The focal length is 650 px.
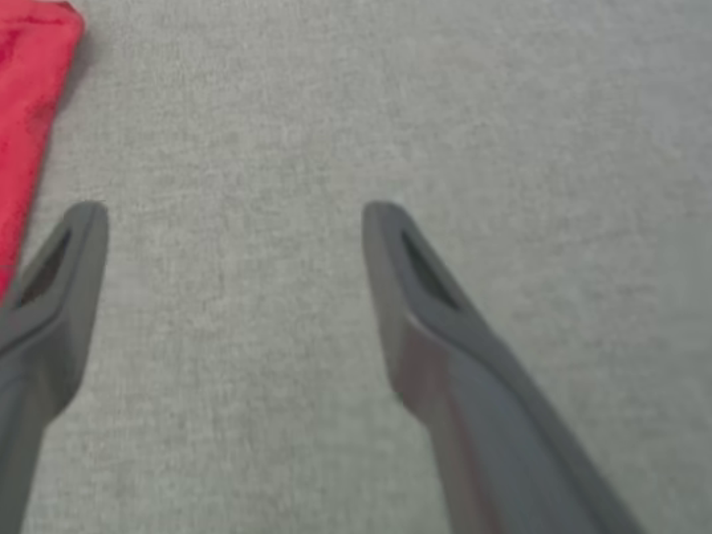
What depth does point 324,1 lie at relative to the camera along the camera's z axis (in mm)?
271

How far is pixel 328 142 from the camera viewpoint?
226mm

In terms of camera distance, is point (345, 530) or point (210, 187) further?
point (210, 187)

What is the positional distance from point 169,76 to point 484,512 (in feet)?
0.723

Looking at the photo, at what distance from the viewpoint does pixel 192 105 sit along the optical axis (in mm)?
238

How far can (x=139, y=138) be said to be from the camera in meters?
0.229

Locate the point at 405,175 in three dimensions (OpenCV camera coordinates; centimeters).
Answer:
(1.6, -3.1, 21.9)

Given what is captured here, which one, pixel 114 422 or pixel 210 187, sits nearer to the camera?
pixel 114 422

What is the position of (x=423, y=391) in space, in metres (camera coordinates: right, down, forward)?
(0.008, 0.016, 0.091)

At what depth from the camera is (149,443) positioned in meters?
0.175

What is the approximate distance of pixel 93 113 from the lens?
23.7 centimetres

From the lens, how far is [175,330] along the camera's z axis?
19.0 centimetres

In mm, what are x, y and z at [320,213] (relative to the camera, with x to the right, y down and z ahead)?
(-12, -17, 211)

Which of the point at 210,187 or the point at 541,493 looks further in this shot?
the point at 210,187

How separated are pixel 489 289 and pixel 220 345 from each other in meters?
0.079

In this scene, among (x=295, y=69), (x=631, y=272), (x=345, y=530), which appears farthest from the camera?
(x=295, y=69)

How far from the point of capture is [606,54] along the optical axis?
0.819ft

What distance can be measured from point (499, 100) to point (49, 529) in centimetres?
19.6

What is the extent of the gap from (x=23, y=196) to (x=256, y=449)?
0.120 metres

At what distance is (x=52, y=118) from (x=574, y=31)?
20.6cm

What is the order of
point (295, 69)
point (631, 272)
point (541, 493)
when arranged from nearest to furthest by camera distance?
point (541, 493), point (631, 272), point (295, 69)

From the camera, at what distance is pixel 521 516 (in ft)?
0.231

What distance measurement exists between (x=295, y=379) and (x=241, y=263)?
4.0cm
